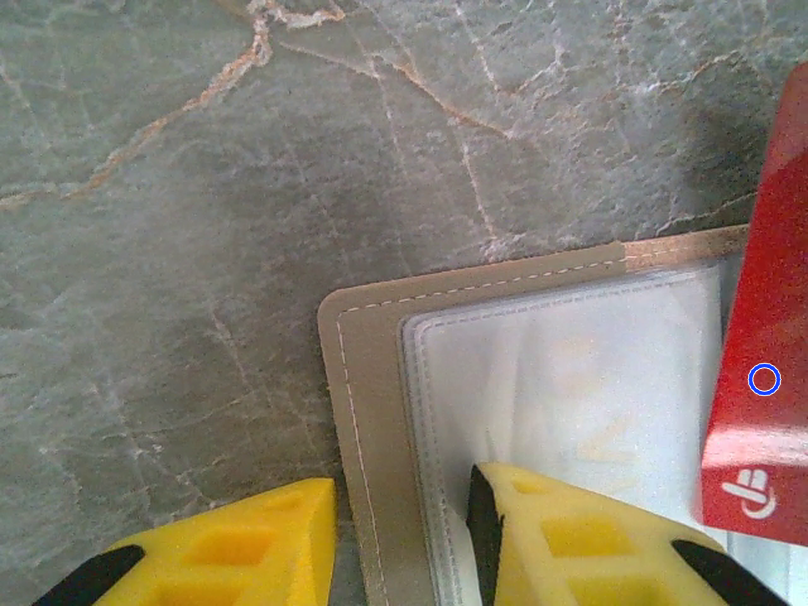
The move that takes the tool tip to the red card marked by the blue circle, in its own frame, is 6.5 cm right, 2.1 cm up and 0.6 cm forward.
